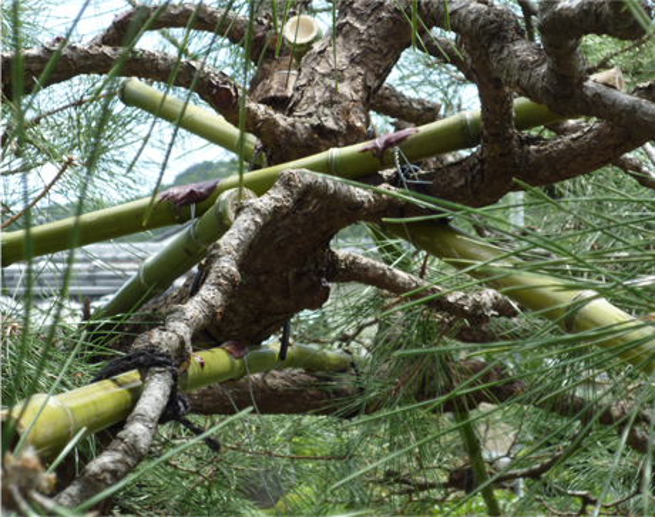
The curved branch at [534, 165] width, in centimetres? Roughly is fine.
About 6 cm

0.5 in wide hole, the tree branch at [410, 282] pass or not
No

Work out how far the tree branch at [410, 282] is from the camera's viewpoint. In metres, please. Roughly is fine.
About 1.32 m

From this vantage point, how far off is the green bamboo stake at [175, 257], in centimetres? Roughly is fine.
About 130 cm

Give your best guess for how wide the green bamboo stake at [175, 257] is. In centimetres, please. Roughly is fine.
About 5 cm

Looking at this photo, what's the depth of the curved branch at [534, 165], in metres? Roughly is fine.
About 1.16 m

